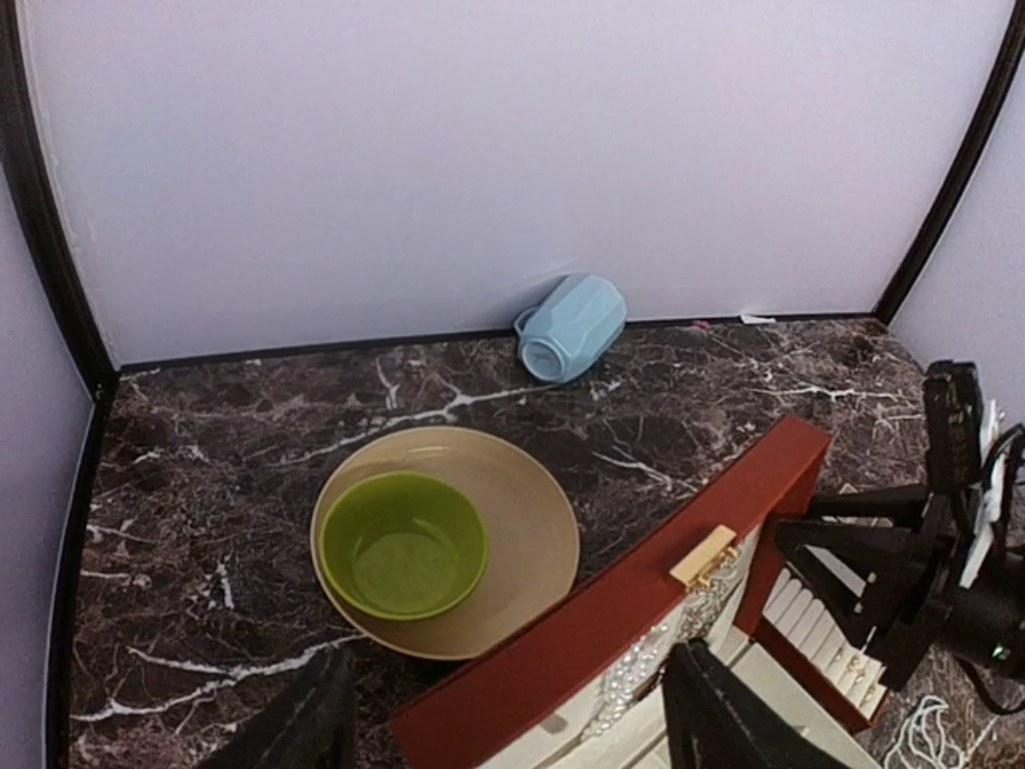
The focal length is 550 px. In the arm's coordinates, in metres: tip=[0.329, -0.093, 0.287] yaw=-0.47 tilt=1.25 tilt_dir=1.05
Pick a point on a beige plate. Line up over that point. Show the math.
Beige plate: pixel (524, 508)
Spot straight below the gripper: (475, 740)
Offset right in the picture ≈ 0.055 m
Offset up in the picture ≈ 0.219 m
Picture right, in the arm's axes = (cos(yaw), sin(yaw)) = (cos(-0.47), sin(-0.47)) = (0.892, -0.453)
Picture up, in the arm's axes = (-sin(yaw), cos(yaw)) = (0.453, 0.892)
Move = offset right × picture right + offset up × picture up = 0.055 × (0.892, -0.453) + 0.219 × (0.453, 0.892) = (0.148, 0.170) m
Target = tip + move = (0.329, -0.093) + (0.148, 0.170) = (0.477, 0.077) m
Distance to move = √(0.148² + 0.170²) = 0.225 m
Lined up already (within 0.02 m)? 0.225 ≥ 0.02, so no
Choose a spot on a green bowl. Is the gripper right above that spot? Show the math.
Green bowl: pixel (404, 540)
Spot straight below the gripper: (475, 740)
Offset right in the picture ≈ -0.037 m
Offset up in the picture ≈ 0.180 m
Picture right, in the arm's axes = (cos(yaw), sin(yaw)) = (cos(-0.47), sin(-0.47)) = (0.892, -0.453)
Picture up, in the arm's axes = (-sin(yaw), cos(yaw)) = (0.453, 0.892)
Move = offset right × picture right + offset up × picture up = -0.037 × (0.892, -0.453) + 0.180 × (0.453, 0.892) = (0.049, 0.177) m
Target = tip + move = (0.329, -0.093) + (0.049, 0.177) = (0.378, 0.084) m
Distance to move = √(0.049² + 0.177²) = 0.184 m
Lined up (within 0.02 m)? 0.184 ≥ 0.02, so no
